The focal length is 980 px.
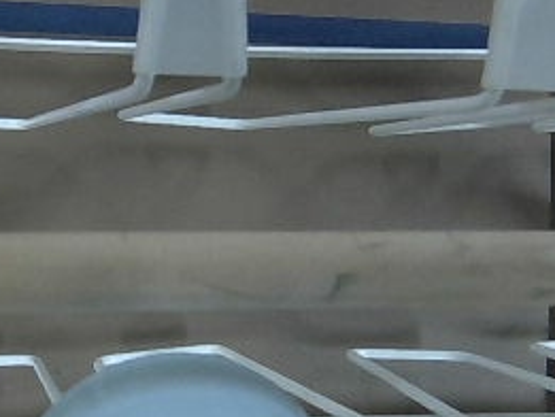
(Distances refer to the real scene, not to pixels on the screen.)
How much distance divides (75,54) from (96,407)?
0.170m

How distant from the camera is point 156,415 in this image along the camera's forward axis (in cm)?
17.8

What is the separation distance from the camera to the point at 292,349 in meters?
0.349

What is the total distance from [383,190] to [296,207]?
33 mm

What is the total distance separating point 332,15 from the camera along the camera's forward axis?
1.158 feet

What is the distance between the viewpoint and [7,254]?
155 mm

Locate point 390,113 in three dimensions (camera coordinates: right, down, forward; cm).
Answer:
(3.9, -3.3, 35.6)

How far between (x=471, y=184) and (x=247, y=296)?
0.216 metres

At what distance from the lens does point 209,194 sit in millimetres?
340

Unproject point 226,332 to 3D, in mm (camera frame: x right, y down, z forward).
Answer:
(-18, 43, 342)

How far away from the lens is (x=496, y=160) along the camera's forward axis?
1.212 ft

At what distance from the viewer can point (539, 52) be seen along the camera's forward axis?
0.198m

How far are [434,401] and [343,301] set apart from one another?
201mm

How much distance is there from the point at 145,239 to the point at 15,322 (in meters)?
0.172

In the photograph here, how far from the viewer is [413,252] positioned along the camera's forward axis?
0.569ft

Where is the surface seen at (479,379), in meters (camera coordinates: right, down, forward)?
(0.073, 0.063, 0.368)

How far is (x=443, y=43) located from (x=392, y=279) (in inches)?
8.20

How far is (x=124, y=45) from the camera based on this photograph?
1.079 feet
